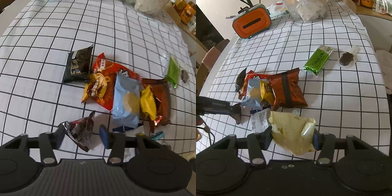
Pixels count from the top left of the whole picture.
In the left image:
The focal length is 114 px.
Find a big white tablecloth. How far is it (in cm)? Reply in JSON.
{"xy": [26, 84], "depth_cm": 19.5}
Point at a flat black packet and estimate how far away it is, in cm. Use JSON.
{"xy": [79, 66], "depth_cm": 17.4}
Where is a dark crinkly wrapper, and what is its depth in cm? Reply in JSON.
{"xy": [82, 132], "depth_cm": 14.1}
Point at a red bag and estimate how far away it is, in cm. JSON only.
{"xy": [104, 77], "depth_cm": 17.2}
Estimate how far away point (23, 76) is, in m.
0.199
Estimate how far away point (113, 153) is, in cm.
6.7
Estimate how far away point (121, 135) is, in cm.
9.1
